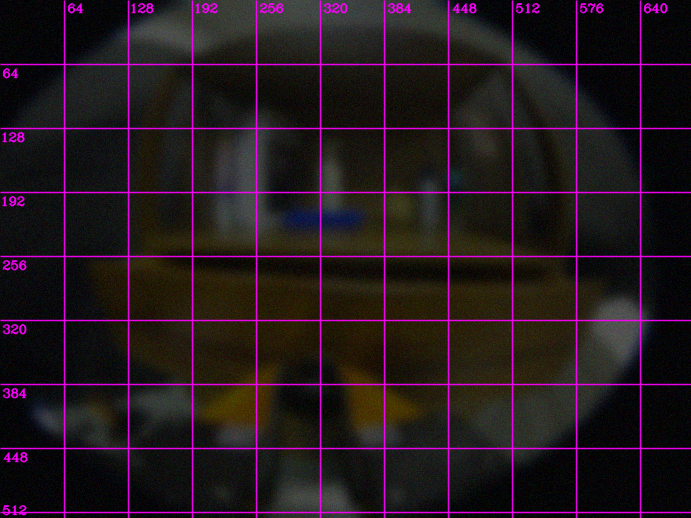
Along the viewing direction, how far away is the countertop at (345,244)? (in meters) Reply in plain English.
The camera depth at the countertop at (345,244) is 0.220 metres.
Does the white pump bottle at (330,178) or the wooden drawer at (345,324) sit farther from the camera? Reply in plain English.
Of the white pump bottle at (330,178) and the wooden drawer at (345,324), the more distant from the viewpoint is the white pump bottle.
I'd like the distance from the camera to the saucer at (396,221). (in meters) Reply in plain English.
From the viewpoint of this photo, the saucer at (396,221) is 0.427 metres away.
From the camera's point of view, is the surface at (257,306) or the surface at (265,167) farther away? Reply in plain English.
Between the surface at (265,167) and the surface at (257,306), the object deeper in the scene is the surface at (265,167).
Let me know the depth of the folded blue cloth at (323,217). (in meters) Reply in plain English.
The depth of the folded blue cloth at (323,217) is 0.411 metres.
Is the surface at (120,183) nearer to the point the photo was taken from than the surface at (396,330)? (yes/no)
No
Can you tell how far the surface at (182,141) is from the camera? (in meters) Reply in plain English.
Relative to the camera, the surface at (182,141) sits at a depth of 0.726 metres.
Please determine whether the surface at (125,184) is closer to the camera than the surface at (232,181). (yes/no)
No
